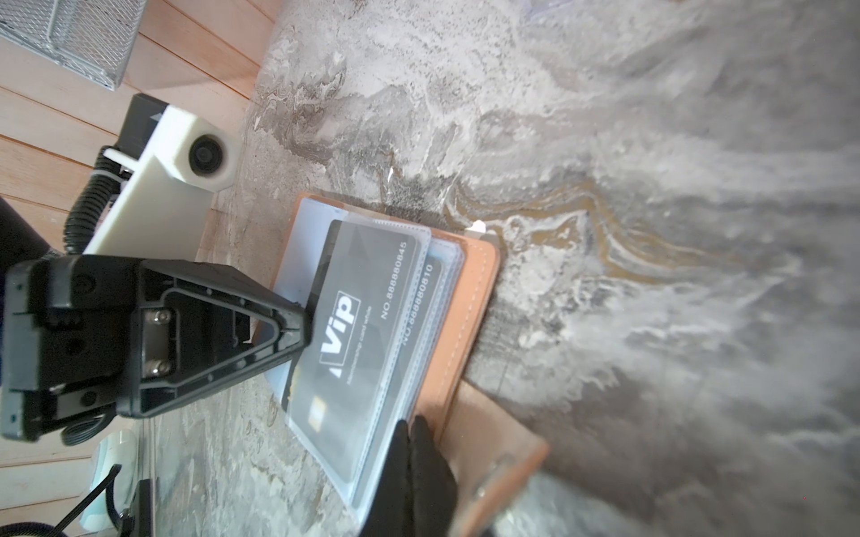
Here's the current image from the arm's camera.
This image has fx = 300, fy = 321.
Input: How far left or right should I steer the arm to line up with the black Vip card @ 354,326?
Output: Should be 2.0 cm to the left.
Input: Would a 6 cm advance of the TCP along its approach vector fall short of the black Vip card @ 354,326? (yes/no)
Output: No.
